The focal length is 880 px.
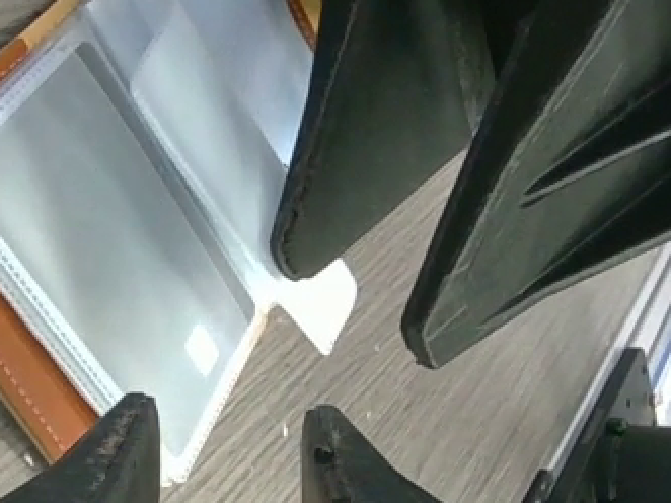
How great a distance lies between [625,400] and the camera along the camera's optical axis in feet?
1.73

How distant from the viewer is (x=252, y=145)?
0.24m

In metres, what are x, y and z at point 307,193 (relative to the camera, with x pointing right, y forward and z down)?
(-0.007, 0.205, -0.013)

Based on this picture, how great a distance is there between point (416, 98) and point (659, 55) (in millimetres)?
58

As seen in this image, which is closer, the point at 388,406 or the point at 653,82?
the point at 653,82

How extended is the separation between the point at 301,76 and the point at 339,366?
9.4cm

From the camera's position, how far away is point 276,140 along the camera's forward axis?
252 millimetres

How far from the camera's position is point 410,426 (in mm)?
328

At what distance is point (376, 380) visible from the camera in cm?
31.0

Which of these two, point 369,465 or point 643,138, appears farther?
point 643,138

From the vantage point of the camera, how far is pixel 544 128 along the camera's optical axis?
0.17 meters

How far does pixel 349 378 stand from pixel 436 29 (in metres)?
0.13

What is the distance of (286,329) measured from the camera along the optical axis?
0.876 ft

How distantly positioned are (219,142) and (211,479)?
90 millimetres

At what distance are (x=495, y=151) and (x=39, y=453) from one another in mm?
114

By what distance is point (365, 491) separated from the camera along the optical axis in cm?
9.8

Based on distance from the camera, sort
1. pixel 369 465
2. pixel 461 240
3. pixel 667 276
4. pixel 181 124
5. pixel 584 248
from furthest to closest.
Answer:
pixel 667 276 → pixel 181 124 → pixel 584 248 → pixel 461 240 → pixel 369 465

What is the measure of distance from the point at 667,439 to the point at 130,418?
40.9 cm

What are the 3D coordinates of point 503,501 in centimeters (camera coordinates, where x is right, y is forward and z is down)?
(7.4, 39.5, 11.2)

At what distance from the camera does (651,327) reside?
623 mm

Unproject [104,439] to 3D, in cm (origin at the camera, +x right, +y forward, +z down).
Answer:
(-3.2, 11.6, 2.6)

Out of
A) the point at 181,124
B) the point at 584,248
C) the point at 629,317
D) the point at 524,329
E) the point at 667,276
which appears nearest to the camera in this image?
the point at 584,248

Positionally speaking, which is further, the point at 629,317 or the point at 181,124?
the point at 629,317
